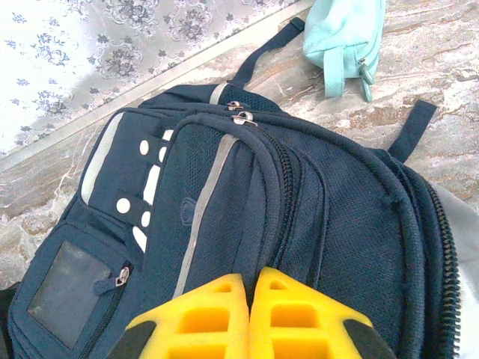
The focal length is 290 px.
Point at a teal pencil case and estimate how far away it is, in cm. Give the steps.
Position in the image: (343, 30)
Endpoints: (304, 42), (379, 51)
Size in pixels = sqrt((379 - 304)**2 + (51 - 42)**2) = 76 px
Real size ~ 9.6 cm
Depth = focal length * real size / size in pixels = 290 * 9.6 / 76 = 36.6 cm
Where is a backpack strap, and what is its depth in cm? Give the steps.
Position in the image: (423, 111)
Endpoints: (404, 125), (421, 135)
Size in pixels = sqrt((421 - 404)**2 + (135 - 125)**2) = 20 px
Real size ~ 2.4 cm
Depth = focal length * real size / size in pixels = 290 * 2.4 / 20 = 34.8 cm
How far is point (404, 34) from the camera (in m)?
0.41
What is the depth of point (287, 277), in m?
0.08
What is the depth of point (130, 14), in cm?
37.2
